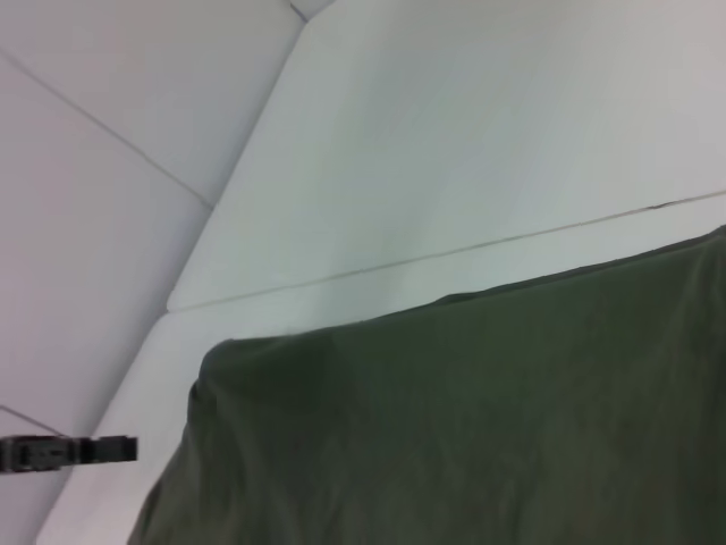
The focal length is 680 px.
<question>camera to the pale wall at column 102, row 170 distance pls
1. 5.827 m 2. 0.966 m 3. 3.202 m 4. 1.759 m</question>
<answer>2</answer>
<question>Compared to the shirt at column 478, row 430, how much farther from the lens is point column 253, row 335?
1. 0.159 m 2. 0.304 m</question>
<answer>2</answer>
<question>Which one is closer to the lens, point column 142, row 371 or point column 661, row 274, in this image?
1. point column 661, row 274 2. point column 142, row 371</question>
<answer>1</answer>
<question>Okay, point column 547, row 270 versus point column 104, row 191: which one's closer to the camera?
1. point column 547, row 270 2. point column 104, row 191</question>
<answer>1</answer>
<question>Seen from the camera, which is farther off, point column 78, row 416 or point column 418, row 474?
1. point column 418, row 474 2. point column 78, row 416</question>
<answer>2</answer>
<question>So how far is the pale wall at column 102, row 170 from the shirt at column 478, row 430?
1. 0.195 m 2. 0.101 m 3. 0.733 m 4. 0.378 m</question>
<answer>3</answer>
